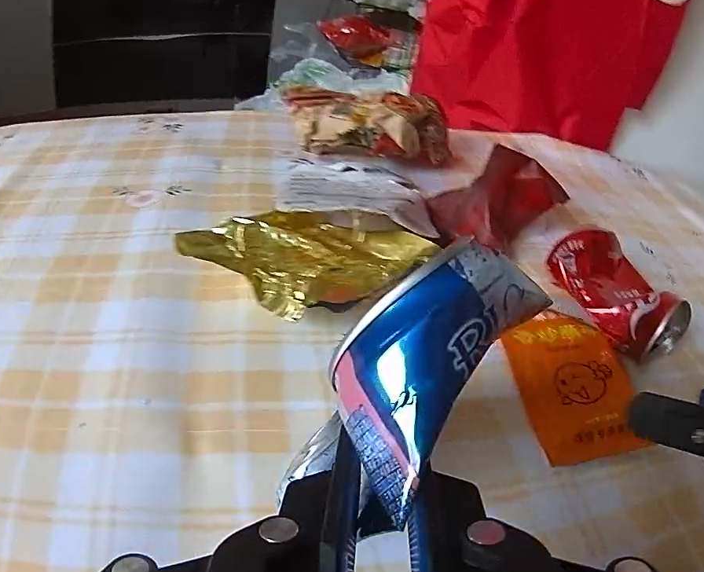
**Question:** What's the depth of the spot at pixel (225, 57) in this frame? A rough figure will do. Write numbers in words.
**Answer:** One thousand seven hundred twenty-one millimetres.

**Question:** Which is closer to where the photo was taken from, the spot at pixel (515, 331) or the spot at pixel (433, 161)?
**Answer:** The spot at pixel (515, 331).

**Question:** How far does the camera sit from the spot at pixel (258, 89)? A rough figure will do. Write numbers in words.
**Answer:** One thousand eight hundred thirty-three millimetres.

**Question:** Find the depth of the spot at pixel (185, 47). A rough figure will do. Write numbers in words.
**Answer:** One thousand six hundred fifty-eight millimetres.

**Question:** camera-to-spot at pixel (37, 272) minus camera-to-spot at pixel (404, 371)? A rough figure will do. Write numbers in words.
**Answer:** One hundred eighty-three millimetres.

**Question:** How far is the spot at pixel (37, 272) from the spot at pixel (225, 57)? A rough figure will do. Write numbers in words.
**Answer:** One thousand seven hundred twenty-eight millimetres.

